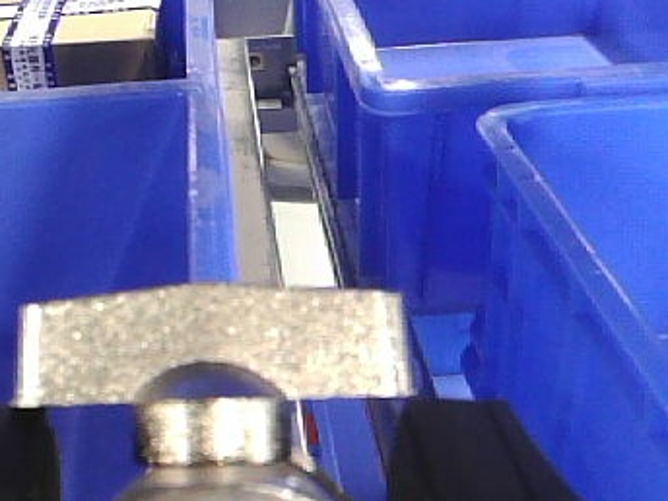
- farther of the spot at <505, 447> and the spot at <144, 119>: spot at <144, 119>
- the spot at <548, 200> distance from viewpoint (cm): 42.1
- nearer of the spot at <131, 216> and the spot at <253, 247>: spot at <131, 216>
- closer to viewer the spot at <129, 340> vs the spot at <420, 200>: spot at <129, 340>
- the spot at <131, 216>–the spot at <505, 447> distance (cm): 42.7
